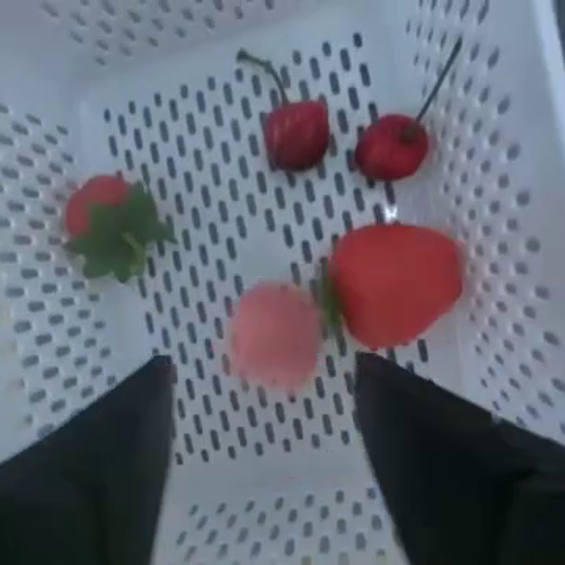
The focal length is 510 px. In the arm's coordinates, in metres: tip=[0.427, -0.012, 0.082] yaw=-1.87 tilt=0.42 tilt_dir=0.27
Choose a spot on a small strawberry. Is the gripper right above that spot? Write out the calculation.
Small strawberry: pixel (105, 220)
Going straight down, the gripper lands at: (298, 332)
Error right in the picture ≈ -0.064 m
Error up in the picture ≈ 0.040 m
Picture right, in the arm's axes = (cos(yaw), sin(yaw)) = (cos(-1.87), sin(-1.87)) = (-0.295, -0.956)
Picture up, in the arm's axes = (-sin(yaw), cos(yaw)) = (0.956, -0.295)
Move = error right * picture right + error up * picture up = -0.064 * (-0.295, -0.956) + 0.040 * (0.956, -0.295) = (0.057, 0.049) m
Goal = tip + move = (0.427, -0.012) + (0.057, 0.049) = (0.484, 0.037) m
Distance to move = sqrt(0.057^2 + 0.049^2) = 0.075 m
Lined up (within 0.02 m)? 0.075 >= 0.02, so no
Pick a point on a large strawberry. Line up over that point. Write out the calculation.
Large strawberry: pixel (390, 283)
Going straight down, the gripper lands at: (298, 332)
Error right in the picture ≈ 0.030 m
Error up in the picture ≈ 0.019 m
Picture right, in the arm's axes = (cos(yaw), sin(yaw)) = (cos(-1.87), sin(-1.87)) = (-0.295, -0.956)
Picture up, in the arm's axes = (-sin(yaw), cos(yaw)) = (0.956, -0.295)
Move = error right * picture right + error up * picture up = 0.030 * (-0.295, -0.956) + 0.019 * (0.956, -0.295) = (0.009, -0.034) m
Goal = tip + move = (0.427, -0.012) + (0.009, -0.034) = (0.436, -0.046) m
Distance to move = sqrt(0.009^2 + (-0.034)^2) = 0.035 m
Lined up to begin with (within 0.02 m)? 0.035 >= 0.02, so no
